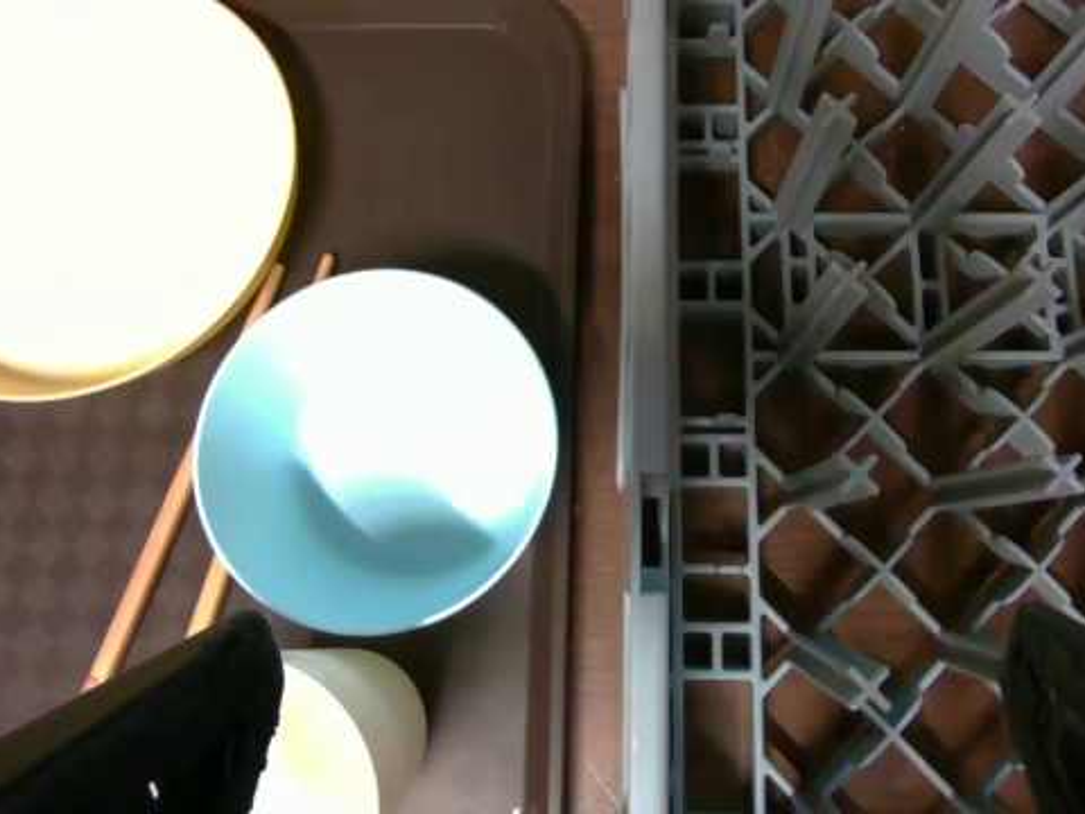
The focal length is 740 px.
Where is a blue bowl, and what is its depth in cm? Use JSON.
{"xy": [374, 455], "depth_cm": 28.1}
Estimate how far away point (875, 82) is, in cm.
30.1
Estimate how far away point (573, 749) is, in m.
0.260
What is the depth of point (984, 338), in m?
0.241
